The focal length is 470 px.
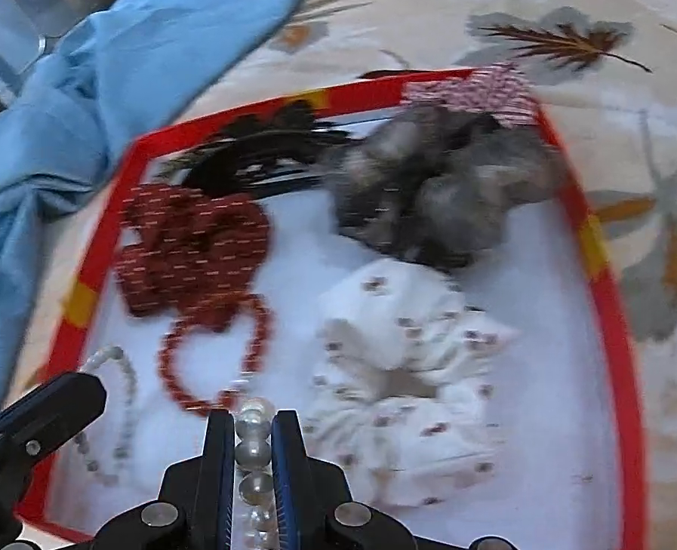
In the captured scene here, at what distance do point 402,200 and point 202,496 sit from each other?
141 mm

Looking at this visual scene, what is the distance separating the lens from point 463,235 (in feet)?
0.511

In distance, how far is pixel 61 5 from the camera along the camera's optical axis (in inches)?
30.96

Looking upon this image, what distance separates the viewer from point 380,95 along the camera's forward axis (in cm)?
26.9

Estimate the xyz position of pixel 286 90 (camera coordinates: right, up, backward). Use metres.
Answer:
(-0.034, 0.138, -0.326)

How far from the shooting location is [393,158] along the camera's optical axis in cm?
19.6

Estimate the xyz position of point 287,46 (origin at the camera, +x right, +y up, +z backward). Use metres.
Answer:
(-0.036, 0.200, -0.370)

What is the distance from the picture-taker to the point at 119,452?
193 mm

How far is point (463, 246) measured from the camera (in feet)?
0.513

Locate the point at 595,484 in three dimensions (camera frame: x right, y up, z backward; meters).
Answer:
(0.101, -0.075, -0.143)

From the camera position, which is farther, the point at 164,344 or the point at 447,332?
the point at 164,344

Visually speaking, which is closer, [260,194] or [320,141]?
[320,141]

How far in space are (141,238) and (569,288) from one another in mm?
203

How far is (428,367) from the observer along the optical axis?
152 mm

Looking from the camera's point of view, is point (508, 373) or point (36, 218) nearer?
point (508, 373)

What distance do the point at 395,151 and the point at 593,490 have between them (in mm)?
160

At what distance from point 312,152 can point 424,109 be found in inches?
2.43

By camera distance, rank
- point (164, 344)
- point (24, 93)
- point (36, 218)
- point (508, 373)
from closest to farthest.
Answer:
point (508, 373), point (164, 344), point (36, 218), point (24, 93)

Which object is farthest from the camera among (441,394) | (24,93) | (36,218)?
(24,93)

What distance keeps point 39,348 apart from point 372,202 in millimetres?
226

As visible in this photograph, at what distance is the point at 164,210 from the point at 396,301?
12.9 centimetres

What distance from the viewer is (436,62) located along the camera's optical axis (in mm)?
311

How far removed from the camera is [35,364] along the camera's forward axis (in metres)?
0.246
